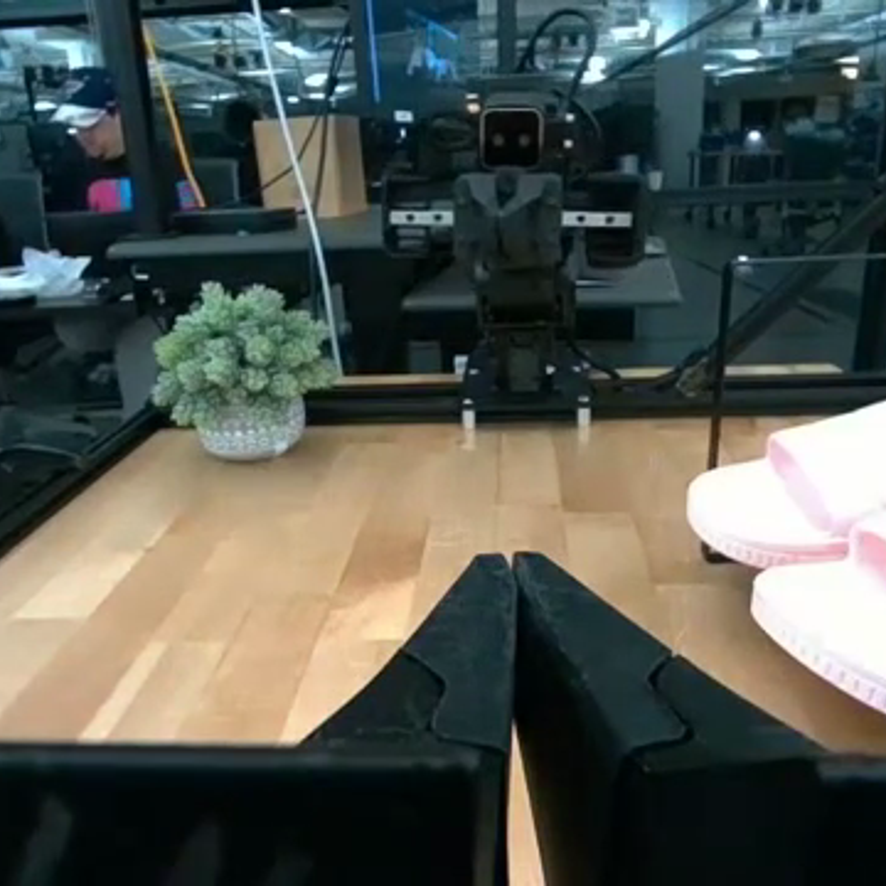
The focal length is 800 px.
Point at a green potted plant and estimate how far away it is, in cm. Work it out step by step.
Location: (242, 358)
Endpoints: (174, 324), (304, 413)
Size in the image = √((304 − 174)² + (413 − 324)²) = 158 px
True size ≈ 12.7 cm
Distance from the camera = focal length × true size / size in the image = 800 × 12.7 / 158 = 64.3 cm
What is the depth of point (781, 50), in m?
3.249
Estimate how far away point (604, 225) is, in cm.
56.6
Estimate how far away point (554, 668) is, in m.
0.078
